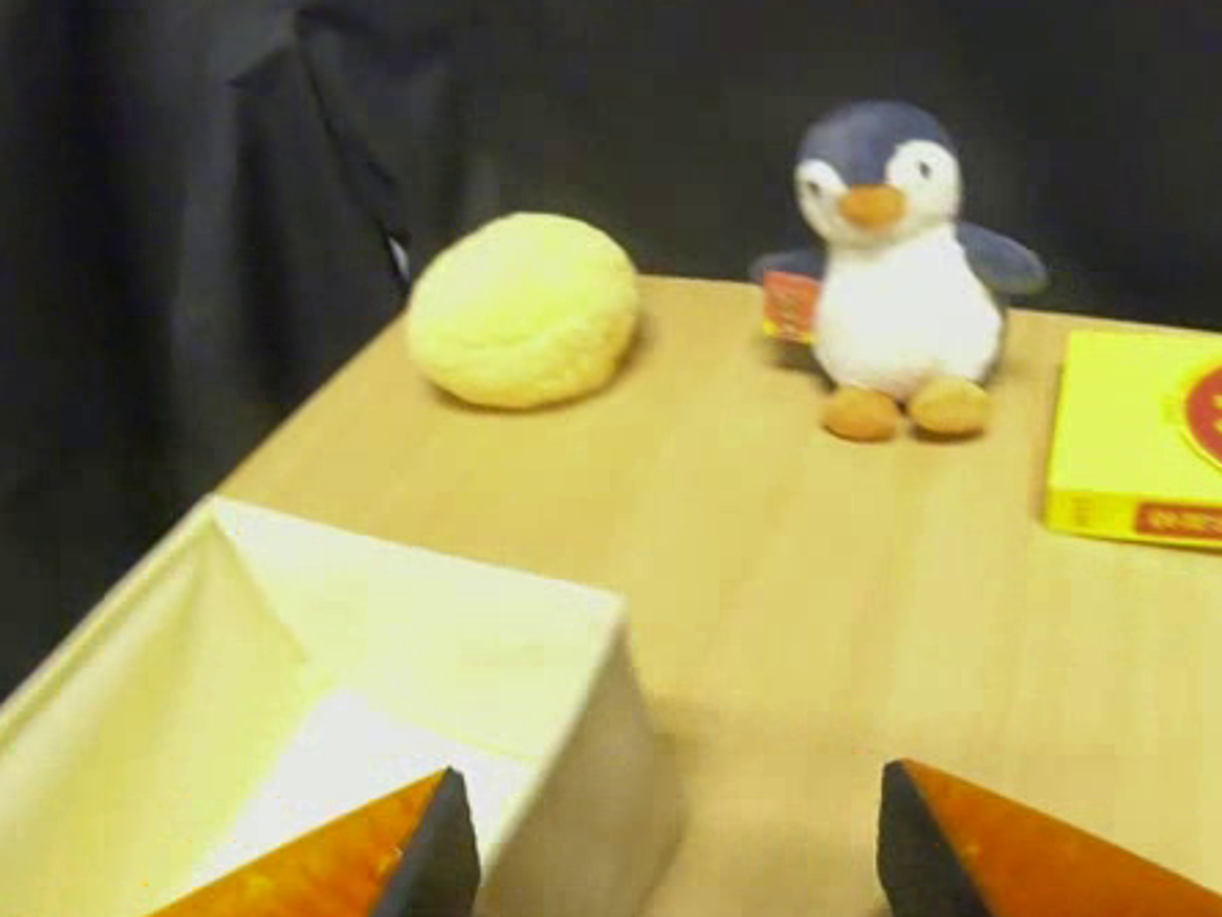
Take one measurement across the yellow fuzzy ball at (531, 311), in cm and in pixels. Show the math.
Real size ≈ 16.0 cm
Edges: (407, 311), (643, 311)
Size in the image = 643 − 407 = 236 px
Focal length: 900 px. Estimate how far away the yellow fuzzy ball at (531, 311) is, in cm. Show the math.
Depth = focal length × real size / size in the image = 900 × 16.0 / 236 = 61.0 cm
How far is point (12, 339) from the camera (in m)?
0.716
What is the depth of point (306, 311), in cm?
101.2
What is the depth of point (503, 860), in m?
0.204
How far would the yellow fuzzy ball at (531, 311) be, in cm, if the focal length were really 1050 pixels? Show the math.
Depth = focal length × real size / size in the image = 1050 × 16.0 / 236 = 71.2 cm
